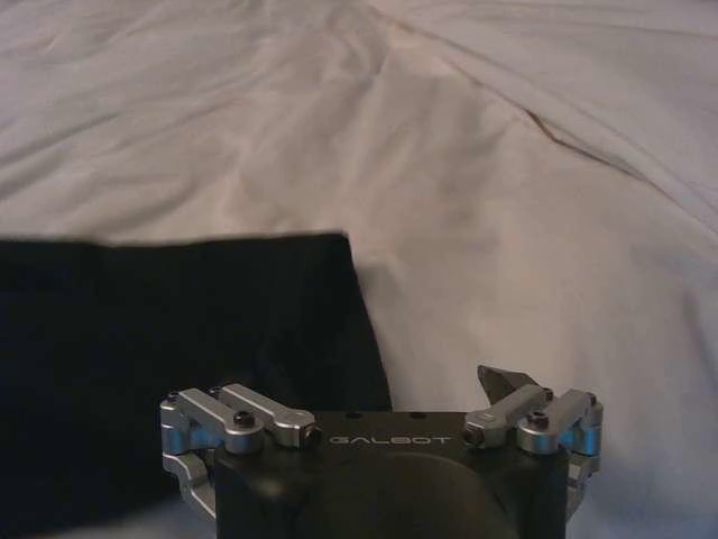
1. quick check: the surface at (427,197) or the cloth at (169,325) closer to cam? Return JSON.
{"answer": "cloth at (169,325)"}
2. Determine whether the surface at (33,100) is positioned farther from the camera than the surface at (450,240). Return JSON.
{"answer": true}
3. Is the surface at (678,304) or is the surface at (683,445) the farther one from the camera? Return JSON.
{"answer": "surface at (678,304)"}
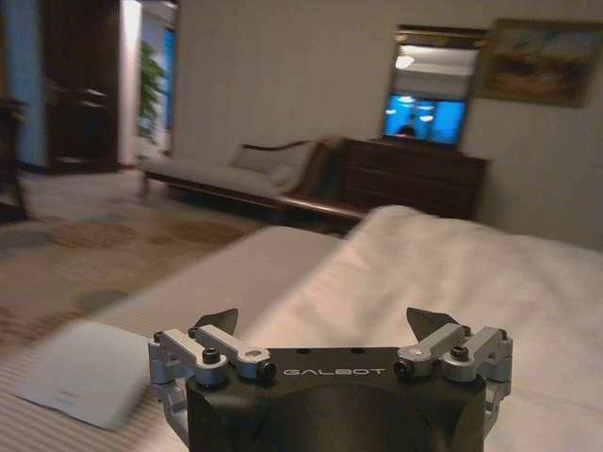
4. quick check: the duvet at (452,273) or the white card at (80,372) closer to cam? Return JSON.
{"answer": "white card"}
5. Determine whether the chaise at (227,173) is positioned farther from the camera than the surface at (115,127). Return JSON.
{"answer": false}
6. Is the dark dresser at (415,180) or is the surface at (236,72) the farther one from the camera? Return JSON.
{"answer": "surface at (236,72)"}
